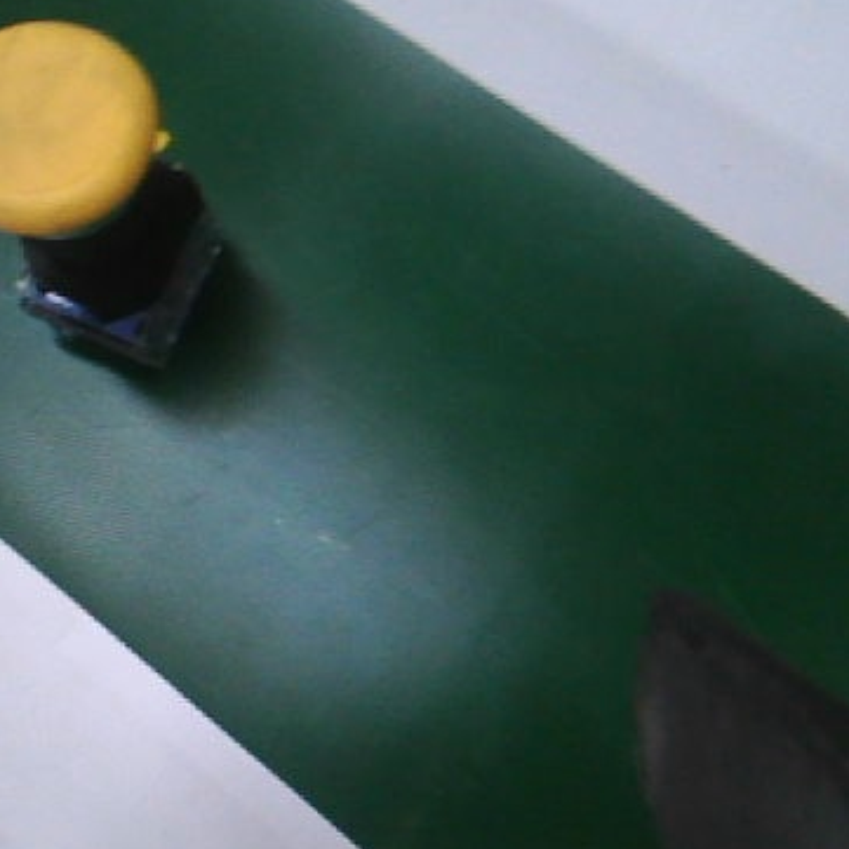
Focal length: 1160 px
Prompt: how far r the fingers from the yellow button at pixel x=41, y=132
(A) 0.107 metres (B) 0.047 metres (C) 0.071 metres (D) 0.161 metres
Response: A

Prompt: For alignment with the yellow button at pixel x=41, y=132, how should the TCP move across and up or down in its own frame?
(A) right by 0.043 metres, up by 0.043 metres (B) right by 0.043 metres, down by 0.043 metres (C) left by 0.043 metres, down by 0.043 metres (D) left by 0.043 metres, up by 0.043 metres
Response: D

